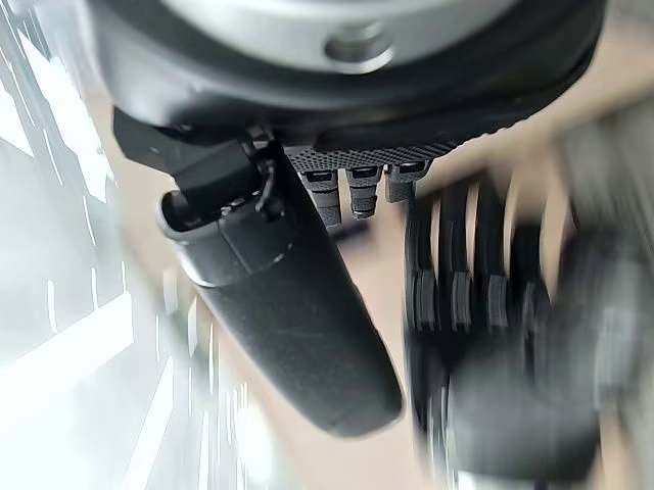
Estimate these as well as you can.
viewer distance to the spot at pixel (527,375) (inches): 6.0
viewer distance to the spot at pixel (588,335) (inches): 6.7
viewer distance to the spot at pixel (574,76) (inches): 2.1
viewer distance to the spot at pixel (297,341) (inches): 2.8
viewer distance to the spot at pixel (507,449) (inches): 5.8
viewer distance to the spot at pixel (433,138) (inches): 2.5
